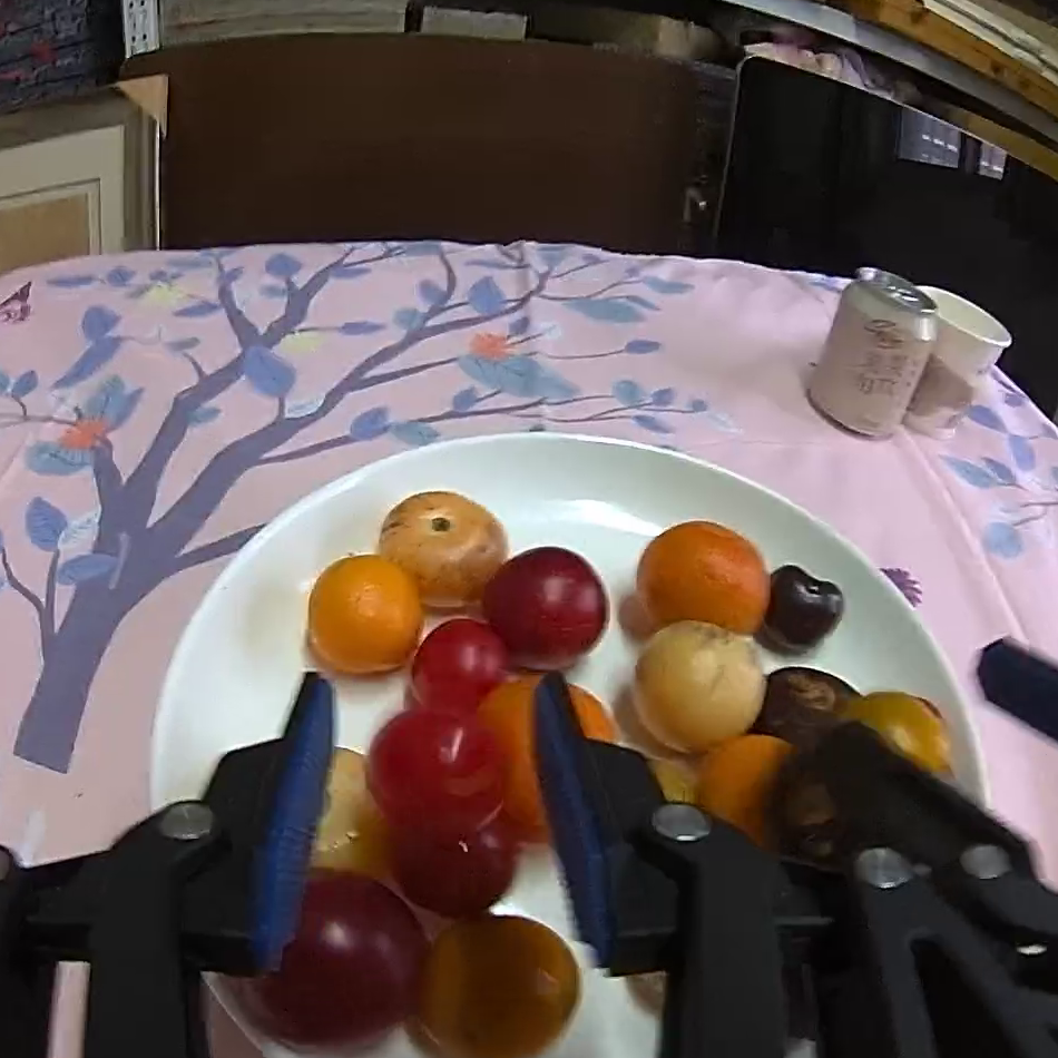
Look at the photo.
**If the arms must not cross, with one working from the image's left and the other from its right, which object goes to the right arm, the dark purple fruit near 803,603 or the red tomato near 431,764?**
The dark purple fruit.

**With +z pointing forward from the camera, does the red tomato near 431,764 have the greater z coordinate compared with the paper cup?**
No.

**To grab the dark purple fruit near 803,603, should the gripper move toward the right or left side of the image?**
Right.

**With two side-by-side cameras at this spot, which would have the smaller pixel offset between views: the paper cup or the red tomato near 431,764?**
The paper cup.

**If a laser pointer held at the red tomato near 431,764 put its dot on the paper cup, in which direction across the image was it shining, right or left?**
Right.

